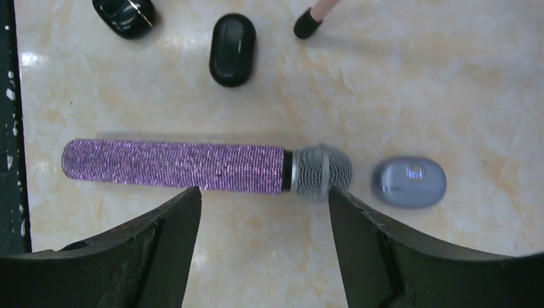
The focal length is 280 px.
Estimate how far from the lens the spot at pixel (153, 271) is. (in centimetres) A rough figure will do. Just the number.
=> 9
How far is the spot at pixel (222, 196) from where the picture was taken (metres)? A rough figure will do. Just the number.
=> 0.26
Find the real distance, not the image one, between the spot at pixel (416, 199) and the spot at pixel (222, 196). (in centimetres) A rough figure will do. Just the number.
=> 17
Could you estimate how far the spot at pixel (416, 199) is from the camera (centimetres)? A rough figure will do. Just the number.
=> 24
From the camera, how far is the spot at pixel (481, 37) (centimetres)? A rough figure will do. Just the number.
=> 27
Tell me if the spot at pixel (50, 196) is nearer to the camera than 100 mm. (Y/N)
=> N
